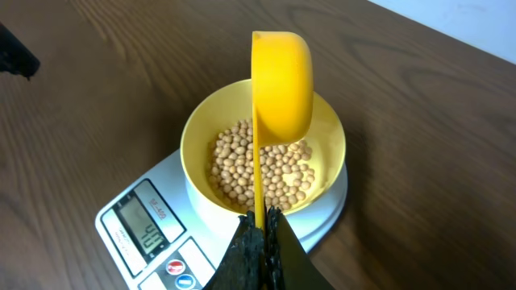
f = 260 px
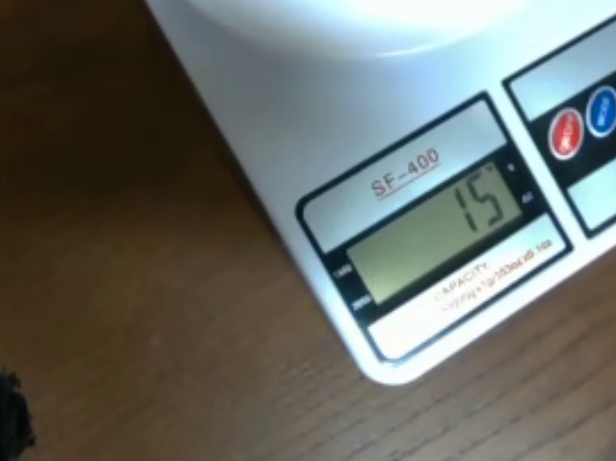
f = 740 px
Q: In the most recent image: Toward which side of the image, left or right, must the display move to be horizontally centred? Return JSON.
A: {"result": "left"}
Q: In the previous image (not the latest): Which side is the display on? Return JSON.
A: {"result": "left"}
